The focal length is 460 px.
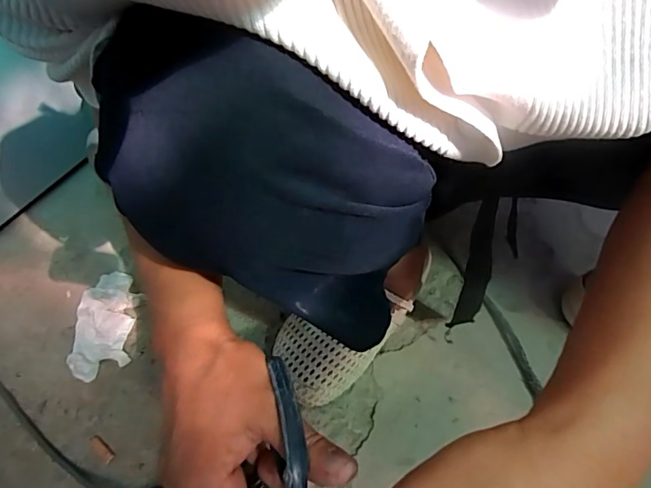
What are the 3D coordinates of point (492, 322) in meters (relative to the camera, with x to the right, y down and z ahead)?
(0.195, 0.092, 0.546)

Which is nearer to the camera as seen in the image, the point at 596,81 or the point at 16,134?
the point at 596,81

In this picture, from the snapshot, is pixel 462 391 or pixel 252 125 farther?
pixel 462 391

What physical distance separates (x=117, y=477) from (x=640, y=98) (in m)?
0.51

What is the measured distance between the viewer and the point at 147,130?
170 mm

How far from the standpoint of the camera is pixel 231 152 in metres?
0.16

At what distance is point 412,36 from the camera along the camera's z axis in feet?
0.50

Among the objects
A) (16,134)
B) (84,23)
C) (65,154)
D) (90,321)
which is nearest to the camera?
(84,23)

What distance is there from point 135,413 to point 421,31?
0.49 metres

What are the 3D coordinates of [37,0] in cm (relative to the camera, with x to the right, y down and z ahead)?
(-10.9, -9.2, 17.1)

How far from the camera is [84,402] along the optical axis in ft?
1.68

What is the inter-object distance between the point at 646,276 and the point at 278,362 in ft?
0.62

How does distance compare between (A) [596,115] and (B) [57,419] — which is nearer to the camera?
(A) [596,115]

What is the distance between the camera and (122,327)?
21.91 inches

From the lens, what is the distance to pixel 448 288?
1.910 feet

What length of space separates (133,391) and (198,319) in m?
0.30

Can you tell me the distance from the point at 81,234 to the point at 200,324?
1.661 ft

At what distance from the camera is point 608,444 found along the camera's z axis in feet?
0.60

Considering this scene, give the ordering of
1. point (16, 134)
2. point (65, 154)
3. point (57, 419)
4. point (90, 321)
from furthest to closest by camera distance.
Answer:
point (65, 154), point (16, 134), point (90, 321), point (57, 419)

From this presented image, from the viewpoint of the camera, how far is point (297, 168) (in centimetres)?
17.4

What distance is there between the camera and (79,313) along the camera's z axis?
549mm

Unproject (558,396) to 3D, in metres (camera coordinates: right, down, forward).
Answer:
(0.096, 0.063, 0.194)

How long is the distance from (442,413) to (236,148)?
40.3 cm
